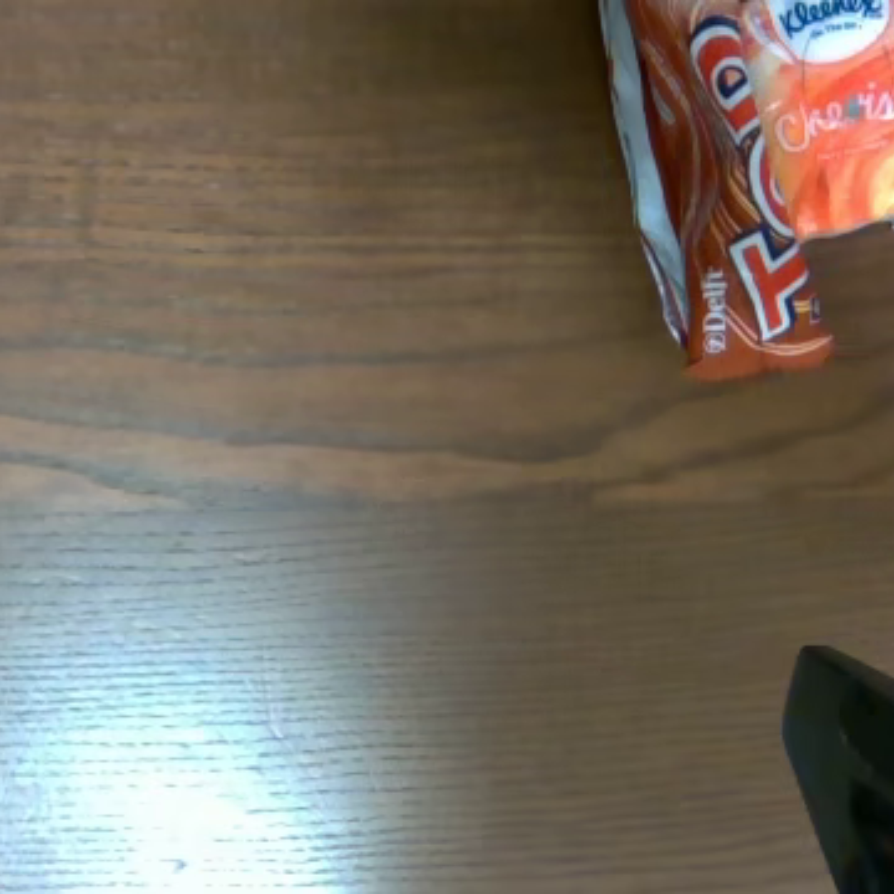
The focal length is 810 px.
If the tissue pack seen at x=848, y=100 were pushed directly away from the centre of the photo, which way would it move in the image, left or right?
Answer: right
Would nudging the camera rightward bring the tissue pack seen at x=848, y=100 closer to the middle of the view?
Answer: yes
